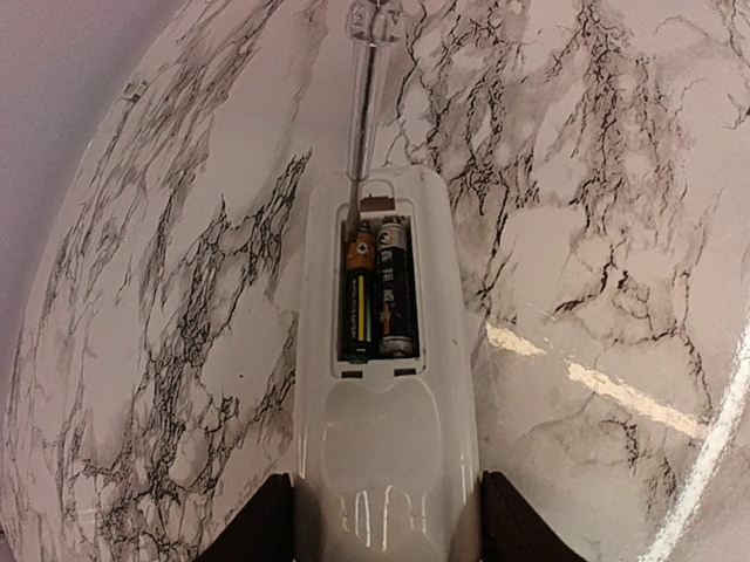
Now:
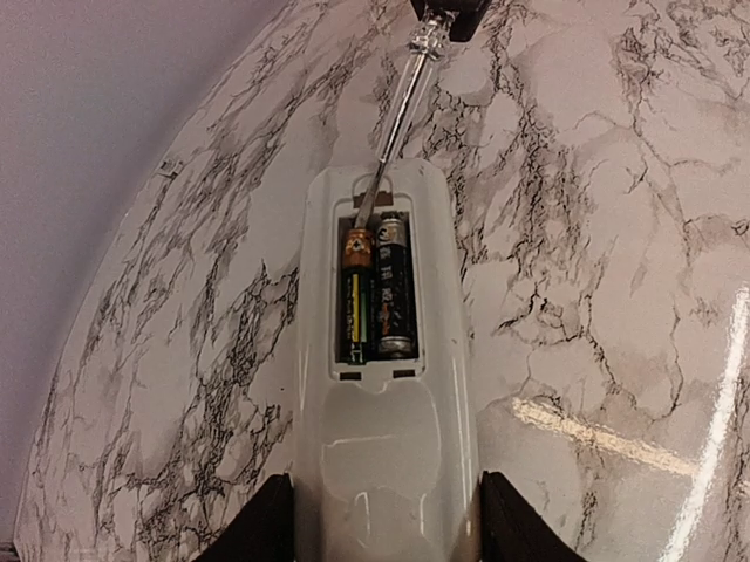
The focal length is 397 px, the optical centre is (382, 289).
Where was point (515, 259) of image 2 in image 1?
[580, 205]
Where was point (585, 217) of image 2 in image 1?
[679, 154]
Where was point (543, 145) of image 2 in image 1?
[613, 49]
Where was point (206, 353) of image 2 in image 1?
[155, 318]
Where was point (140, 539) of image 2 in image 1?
[101, 534]
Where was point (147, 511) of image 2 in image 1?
[104, 504]
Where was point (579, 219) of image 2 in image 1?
[671, 156]
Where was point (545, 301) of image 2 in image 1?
[625, 275]
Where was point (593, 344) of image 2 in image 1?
[689, 349]
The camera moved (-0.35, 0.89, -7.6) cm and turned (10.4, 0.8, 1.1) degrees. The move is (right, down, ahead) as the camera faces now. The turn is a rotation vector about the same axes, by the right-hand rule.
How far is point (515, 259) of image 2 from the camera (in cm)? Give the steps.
In image 1: (580, 205)
Lens distortion: too large to triangulate
Depth by eye ≈ 20.9 cm
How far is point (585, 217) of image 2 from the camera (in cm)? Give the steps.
In image 1: (679, 154)
Lens distortion: too large to triangulate
Depth by eye ≈ 20.2 cm
